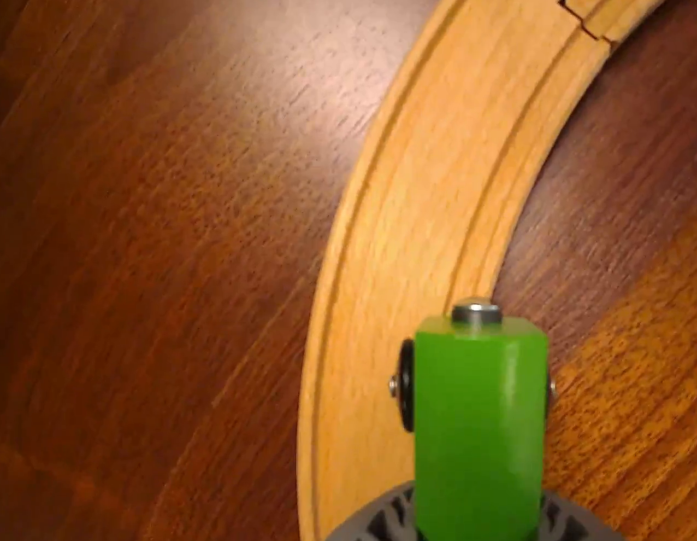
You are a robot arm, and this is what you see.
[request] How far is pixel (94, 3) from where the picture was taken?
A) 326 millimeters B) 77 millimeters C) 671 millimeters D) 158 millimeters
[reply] D
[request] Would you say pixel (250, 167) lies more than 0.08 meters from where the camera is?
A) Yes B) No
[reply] A
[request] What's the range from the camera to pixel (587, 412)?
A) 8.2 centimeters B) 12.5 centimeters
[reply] B
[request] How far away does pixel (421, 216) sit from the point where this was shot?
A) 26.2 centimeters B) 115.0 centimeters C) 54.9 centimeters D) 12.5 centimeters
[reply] D
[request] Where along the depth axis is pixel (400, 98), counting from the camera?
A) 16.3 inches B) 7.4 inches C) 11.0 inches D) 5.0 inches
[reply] D
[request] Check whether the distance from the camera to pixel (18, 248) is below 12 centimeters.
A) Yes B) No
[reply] B
